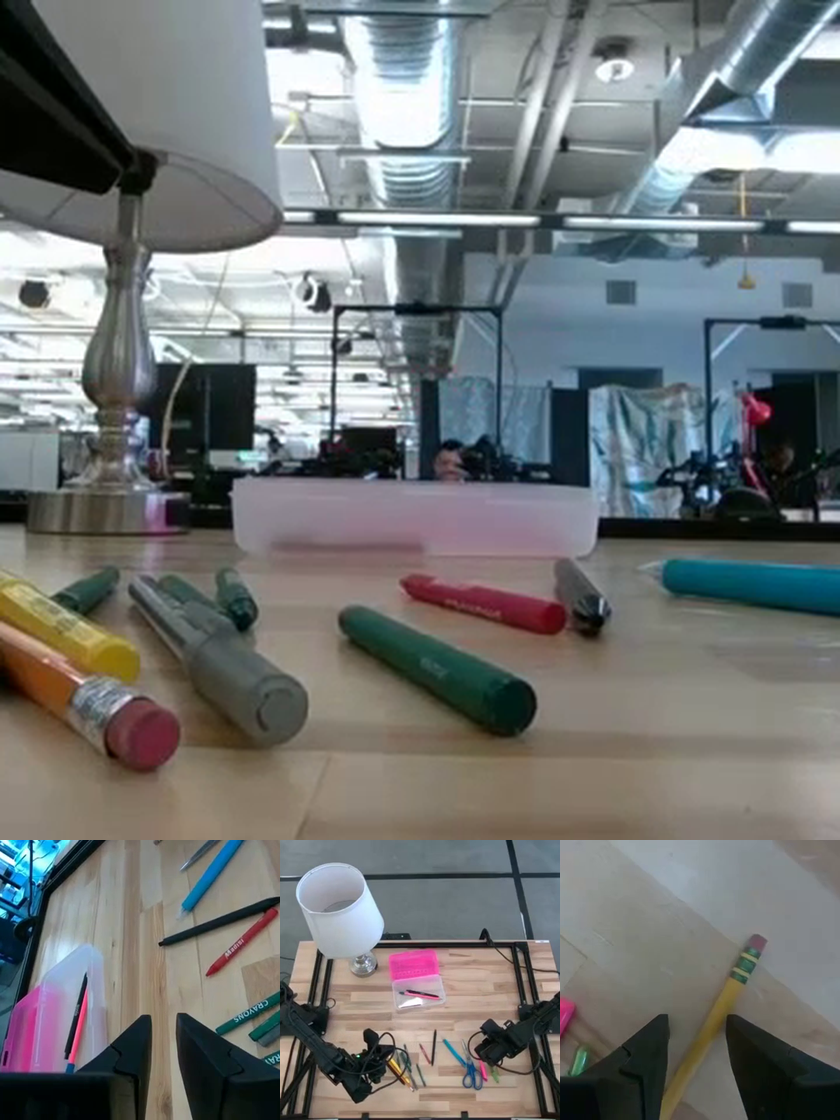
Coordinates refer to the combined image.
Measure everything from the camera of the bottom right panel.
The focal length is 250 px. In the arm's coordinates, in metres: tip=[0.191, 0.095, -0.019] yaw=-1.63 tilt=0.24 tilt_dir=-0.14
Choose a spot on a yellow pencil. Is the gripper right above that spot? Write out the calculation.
Yellow pencil: at (723, 1007)
Where the gripper would land: (698, 1024)
Error right in the picture ≈ 0.011 m
Error up in the picture ≈ 0.008 m
Picture right, in the arm's axes = (cos(yaw), sin(yaw)) = (cos(-1.63), sin(-1.63)) = (-0.059, -0.998)
Picture up, in the arm's axes = (-sin(yaw), cos(yaw)) = (0.998, -0.059)
Move = error right × picture right + error up × picture up = 0.011 × (-0.059, -0.998) + 0.008 × (0.998, -0.059) = (0.007, -0.011) m
Goal = tip + move = (0.191, 0.095) + (0.007, -0.011) = (0.198, 0.084) m
Distance to move = √(0.007² + (-0.011)²) = 0.013 m
Lined up (within 0.02 m)? 0.013 < 0.02, so yes
